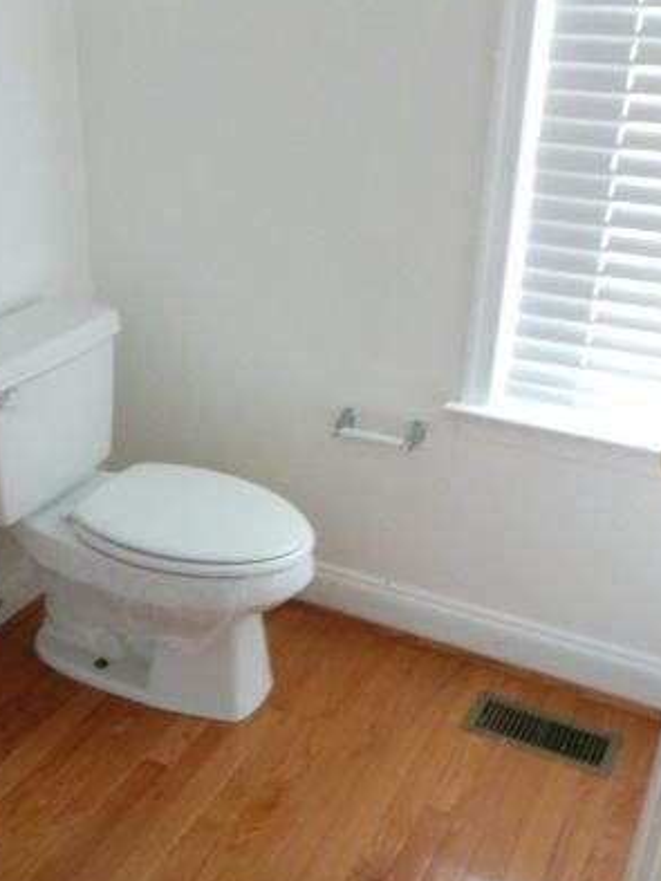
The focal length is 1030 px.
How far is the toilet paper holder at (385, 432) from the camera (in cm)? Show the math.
Endpoints: (333, 420), (426, 438)
True size ≈ 19.8 cm
Apparent size = √((426 - 333)² + (438 - 420)²) = 95 px
Distance = focal length × true size / apparent size = 1030 × 19.8 / 95 = 214.7 cm
